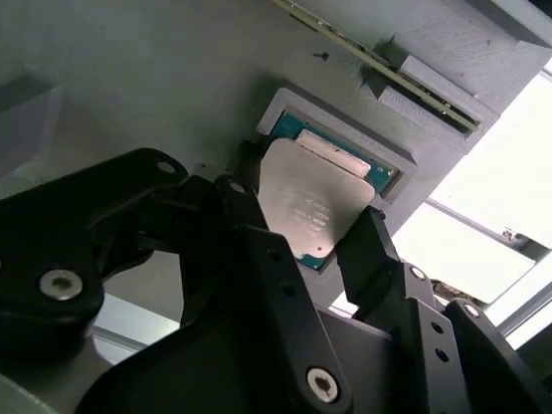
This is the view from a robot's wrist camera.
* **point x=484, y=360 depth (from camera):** 0.098 m
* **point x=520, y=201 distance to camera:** 0.166 m
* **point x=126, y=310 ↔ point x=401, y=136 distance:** 0.162 m
